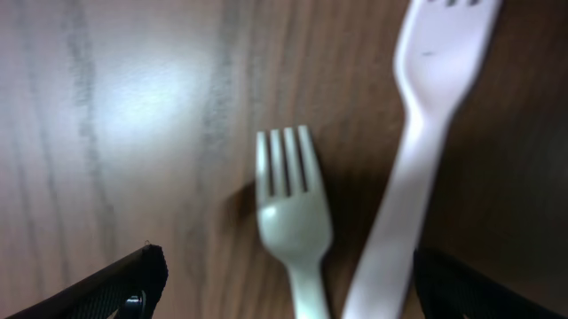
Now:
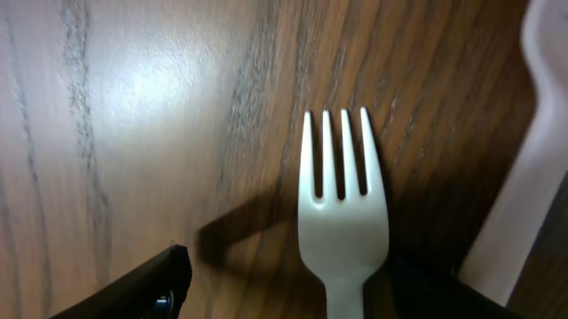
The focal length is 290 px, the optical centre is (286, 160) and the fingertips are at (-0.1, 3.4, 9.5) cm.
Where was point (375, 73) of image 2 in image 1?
[309, 100]
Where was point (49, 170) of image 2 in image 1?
[65, 188]
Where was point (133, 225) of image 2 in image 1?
[133, 229]
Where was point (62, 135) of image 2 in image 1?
[74, 159]
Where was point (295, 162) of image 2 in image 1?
[255, 170]
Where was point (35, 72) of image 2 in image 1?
[51, 111]
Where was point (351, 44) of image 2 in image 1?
[288, 80]
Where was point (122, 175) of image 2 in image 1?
[123, 189]
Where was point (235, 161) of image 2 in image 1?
[209, 172]
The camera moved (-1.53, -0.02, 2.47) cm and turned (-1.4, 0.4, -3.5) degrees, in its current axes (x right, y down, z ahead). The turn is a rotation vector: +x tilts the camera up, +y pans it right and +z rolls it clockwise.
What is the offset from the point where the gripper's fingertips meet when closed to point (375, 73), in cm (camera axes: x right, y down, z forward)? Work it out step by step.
Same point in image 1: (309, 100)
Lens distortion: small
With the camera's turn undone = (309, 100) rotated by (1.4, -0.4, 3.5) degrees = (311, 94)
Shift in x = 311 - 375 = -64 px
Pixels from centre = 311 - 286 = 25 px
Depth = (focal length * move right - pixels from centre * move ahead) / shift = (290 * (-1.53) - 25 * 2.47) / (-64) = (-443.7 - 61.75) / (-64) = -505.45 / (-64) = 7.9 cm
Right of the camera = (x - centre x) * depth / focal length = (375 - 286) * 7.9 / 290 = 2.4 cm
Down from the camera = (y - centre y) * depth / focal length = (73 - 160) * 7.9 / 290 = -2.4 cm
Offset = (right, down, depth) - fingertips = (2.4, -2.4, 7.9) - (-0.1, 3.4, 9.5) = (2.5, -5.8, -1.6) cm
Would the fingertips close on that exact spot? no
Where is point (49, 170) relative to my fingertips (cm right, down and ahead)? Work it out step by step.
Same point in image 1: (65, 188)
Lens distortion: small
With the camera's turn undone = (65, 188) rotated by (1.4, -0.4, 3.5) degrees = (61, 167)
Shift in x = 61 - 49 = 12 px
Pixels from centre = 61 - 286 = -225 px
Depth = (focal length * move right - pixels from centre * move ahead) / shift = (290 * (-1.53) - (-225) * 2.47) / 12 = (-443.7 - (-555.75)) / 12 = 112.05 / 12 = 9.3 cm
Right of the camera ≈ -7.8 cm
Down from the camera ≈ 0.3 cm
Offset = (right, down, depth) - fingertips = (-7.8, 0.3, 9.3) - (-0.1, 3.4, 9.5) = (-7.7, -3.1, -0.2) cm
Would the fingertips close on that exact spot? no
